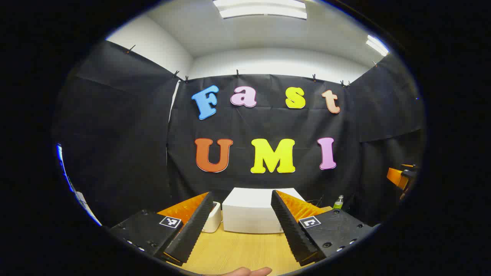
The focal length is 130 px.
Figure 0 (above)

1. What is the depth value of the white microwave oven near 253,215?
18.4 inches
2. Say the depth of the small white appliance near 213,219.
18.3 inches
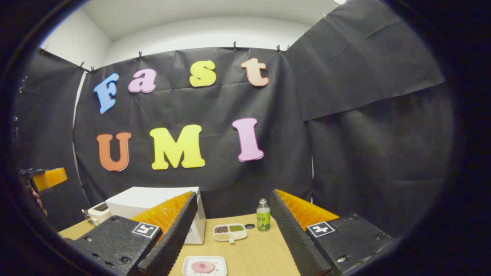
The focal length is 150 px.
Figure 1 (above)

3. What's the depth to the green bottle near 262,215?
22.3 inches
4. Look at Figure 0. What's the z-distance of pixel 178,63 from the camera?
56.1 inches
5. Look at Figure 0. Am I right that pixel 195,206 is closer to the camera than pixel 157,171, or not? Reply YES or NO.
YES
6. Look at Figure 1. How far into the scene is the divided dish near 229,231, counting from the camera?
23.0 inches
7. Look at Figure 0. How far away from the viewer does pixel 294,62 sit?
50.8 inches
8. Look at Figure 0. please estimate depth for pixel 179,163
36.2 inches
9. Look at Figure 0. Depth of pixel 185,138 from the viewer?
37.9 inches
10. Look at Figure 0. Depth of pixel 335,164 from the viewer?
30.9 inches
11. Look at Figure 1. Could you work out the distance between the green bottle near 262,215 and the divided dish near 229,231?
7.8 inches
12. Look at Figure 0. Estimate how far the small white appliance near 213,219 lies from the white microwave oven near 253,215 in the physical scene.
7.8 inches
